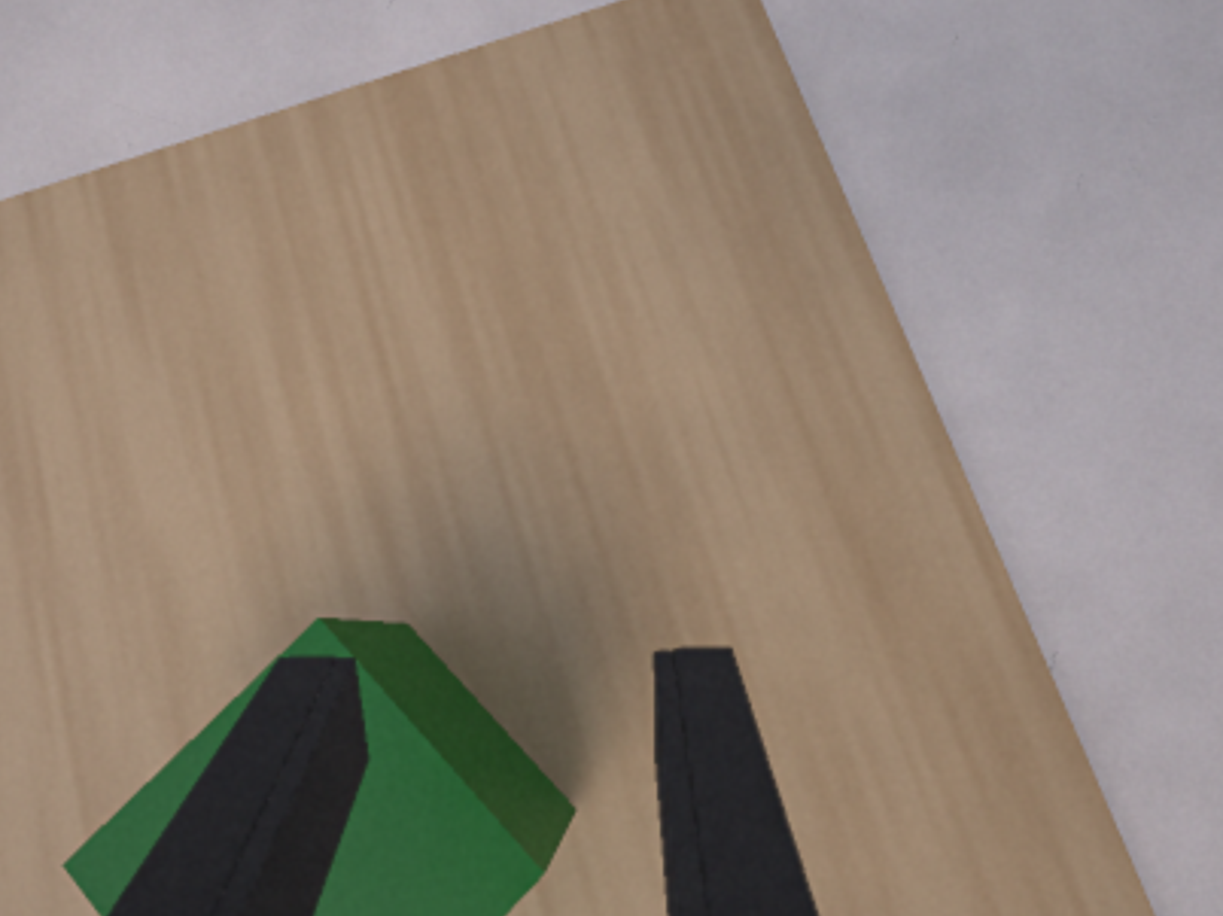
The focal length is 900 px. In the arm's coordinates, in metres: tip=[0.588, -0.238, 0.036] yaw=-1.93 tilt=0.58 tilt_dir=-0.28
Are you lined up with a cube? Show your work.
Cube: pixel (409, 826)
Spot straight below the gripper: (580, 674)
Offset right in the picture ≈ -0.018 m
Offset up in the picture ≈ -0.017 m
Picture right, in the arm's axes = (cos(yaw), sin(yaw)) = (cos(-1.93), sin(-1.93)) = (-0.352, -0.936)
Picture up, in the arm's axes = (-sin(yaw), cos(yaw)) = (0.936, -0.352)
Move = offset right × picture right + offset up × picture up = -0.018 × (-0.352, -0.936) + (-0.017) × (0.936, -0.352) = (-0.010, 0.023) m
Target = tip + move = (0.588, -0.238) + (-0.010, 0.023) = (0.578, -0.215) m
Length of the move = √((-0.010)² + 0.023²) = 0.025 m
Lined up (within 0.02 m)? 0.025 ≥ 0.02, so no
